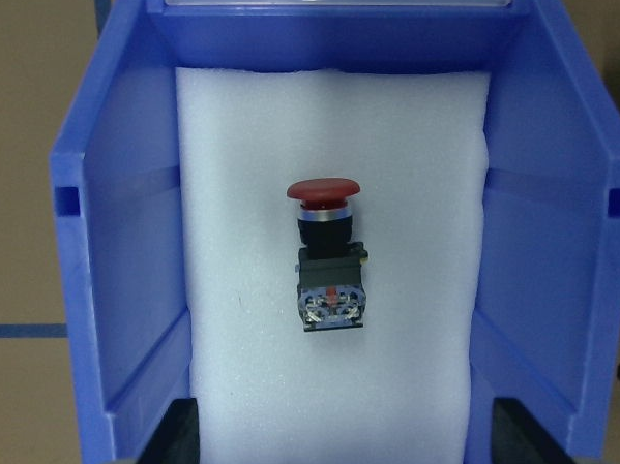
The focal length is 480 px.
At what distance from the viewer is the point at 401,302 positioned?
0.283m

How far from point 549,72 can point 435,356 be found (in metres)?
0.169

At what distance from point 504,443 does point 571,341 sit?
0.069 meters

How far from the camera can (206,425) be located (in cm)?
29.7

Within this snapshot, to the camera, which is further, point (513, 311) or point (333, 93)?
point (333, 93)

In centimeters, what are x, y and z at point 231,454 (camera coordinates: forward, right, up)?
(29.9, -4.9, -13.9)

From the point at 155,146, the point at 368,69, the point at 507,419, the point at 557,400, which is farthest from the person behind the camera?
the point at 368,69

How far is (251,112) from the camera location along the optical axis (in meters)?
0.263

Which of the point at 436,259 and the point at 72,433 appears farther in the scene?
the point at 72,433

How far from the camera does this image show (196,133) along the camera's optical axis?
0.265 metres

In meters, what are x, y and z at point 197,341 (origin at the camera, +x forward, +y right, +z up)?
(0.288, -0.068, -0.066)

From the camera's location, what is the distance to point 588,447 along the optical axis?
0.180m

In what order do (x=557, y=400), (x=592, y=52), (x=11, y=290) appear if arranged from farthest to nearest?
1. (x=11, y=290)
2. (x=592, y=52)
3. (x=557, y=400)

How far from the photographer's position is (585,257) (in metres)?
0.175

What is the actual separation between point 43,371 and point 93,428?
0.174 m

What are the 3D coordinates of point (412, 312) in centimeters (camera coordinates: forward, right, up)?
(28.5, 6.1, -4.8)

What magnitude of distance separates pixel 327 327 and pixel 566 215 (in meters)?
0.128

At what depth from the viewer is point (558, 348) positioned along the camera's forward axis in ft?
0.631

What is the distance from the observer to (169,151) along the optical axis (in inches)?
9.92

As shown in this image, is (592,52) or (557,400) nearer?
(557,400)

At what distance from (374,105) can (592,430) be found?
0.595ft

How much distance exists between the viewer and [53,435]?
33.4 cm

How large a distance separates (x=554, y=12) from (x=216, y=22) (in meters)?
0.151
